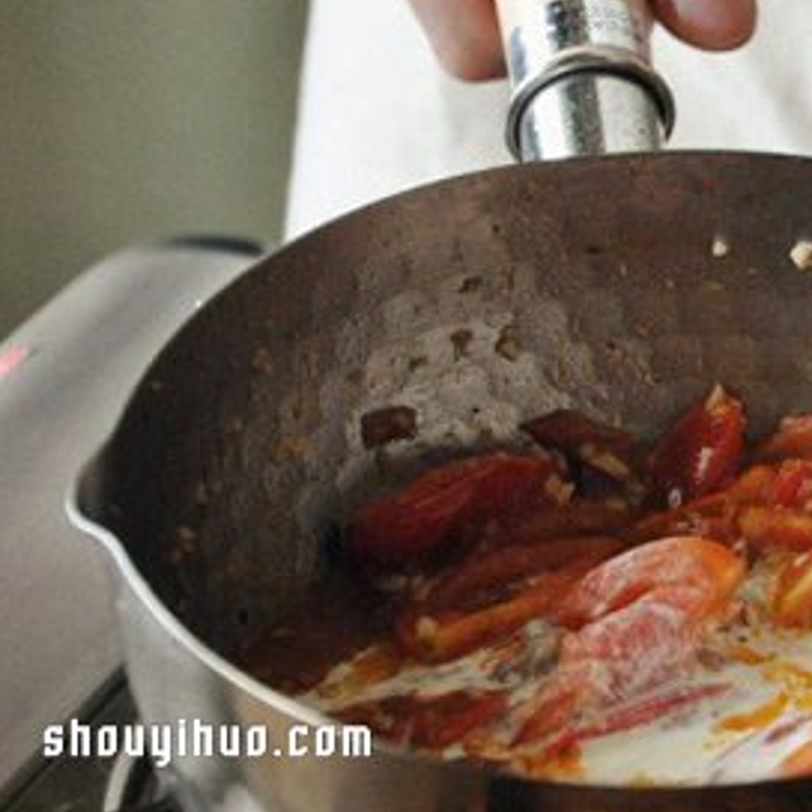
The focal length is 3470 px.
What's the distance from my viewpoint to the sliced tomato @ (446, 508) (cm)?
Answer:
63.9
Estimate the true distance between the cooked food in pot @ (709, 604) and the sliced tomato @ (446, 508). (Unit: cm)
Answer:
6.3
Could you estimate how far the cooked food in pot @ (709, 604) is from the camera (cm)?
Answer:
60.3
Measure the straight-line distance from the point at (294, 550) to the point at (583, 544). (Unit: cm)
Answer:
5.2
Along the viewing direction, how far away is the point at (294, 550) (cm)?
Answer:
63.0
Let me know the depth of the point at (559, 168). (Unit: cm)
Answer:
62.4
What distance is the point at (640, 365) from the camera at (cm)?
Answer:
65.9
